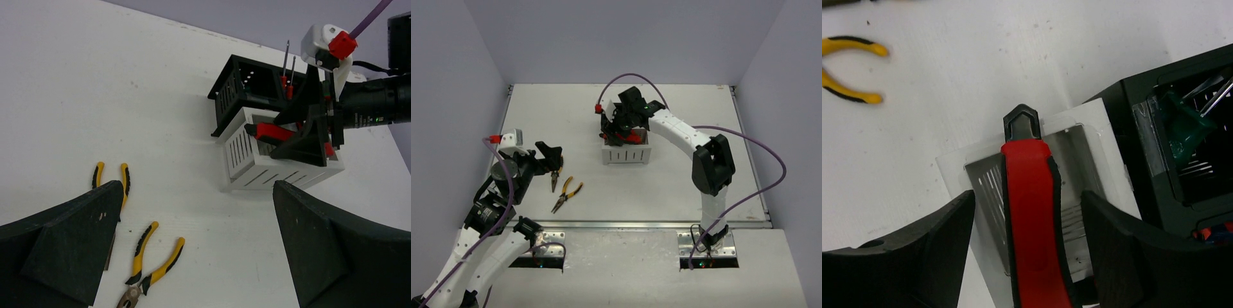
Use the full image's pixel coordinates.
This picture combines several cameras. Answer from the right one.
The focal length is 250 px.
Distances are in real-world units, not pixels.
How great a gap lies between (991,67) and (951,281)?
222mm

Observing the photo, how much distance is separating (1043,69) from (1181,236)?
19.8 cm

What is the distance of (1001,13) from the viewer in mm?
263

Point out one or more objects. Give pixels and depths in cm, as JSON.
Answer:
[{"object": "red-and-black utility knife", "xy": [1027, 179], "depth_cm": 13.0}]

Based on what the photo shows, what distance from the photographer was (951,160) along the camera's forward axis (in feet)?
0.49

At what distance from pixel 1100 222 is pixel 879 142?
0.863ft

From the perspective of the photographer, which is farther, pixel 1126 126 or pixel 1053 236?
pixel 1126 126

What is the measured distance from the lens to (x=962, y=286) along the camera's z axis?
296 mm

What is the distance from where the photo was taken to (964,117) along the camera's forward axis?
0.900ft

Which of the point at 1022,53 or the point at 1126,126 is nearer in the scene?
the point at 1126,126

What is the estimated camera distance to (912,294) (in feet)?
0.23

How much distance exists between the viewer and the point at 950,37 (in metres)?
0.27

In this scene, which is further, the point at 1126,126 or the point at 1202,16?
the point at 1202,16

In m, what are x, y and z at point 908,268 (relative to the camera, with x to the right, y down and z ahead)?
(-0.033, 0.030, 0.067)

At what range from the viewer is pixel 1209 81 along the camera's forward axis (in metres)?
0.18

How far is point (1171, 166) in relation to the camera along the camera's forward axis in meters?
0.15

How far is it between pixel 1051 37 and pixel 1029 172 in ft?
0.63

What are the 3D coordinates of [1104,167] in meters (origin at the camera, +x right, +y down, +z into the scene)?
(0.044, 0.007, 0.151)
